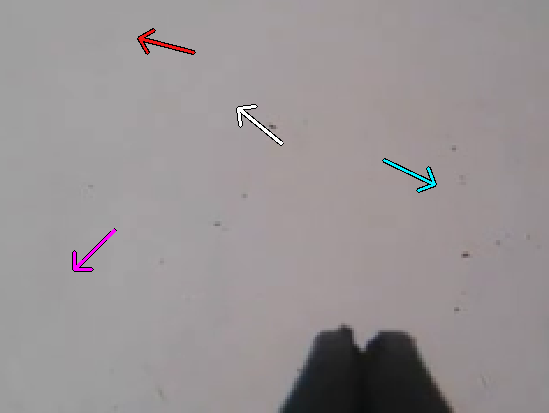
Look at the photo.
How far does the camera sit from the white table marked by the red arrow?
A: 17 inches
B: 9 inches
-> A
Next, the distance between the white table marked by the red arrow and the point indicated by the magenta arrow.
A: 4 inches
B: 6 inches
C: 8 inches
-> B
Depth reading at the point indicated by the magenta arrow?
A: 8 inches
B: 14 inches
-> B
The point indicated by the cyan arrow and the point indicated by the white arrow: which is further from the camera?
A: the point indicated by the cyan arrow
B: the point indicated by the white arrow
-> B
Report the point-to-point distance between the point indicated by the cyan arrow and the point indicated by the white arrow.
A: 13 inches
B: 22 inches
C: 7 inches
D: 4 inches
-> D
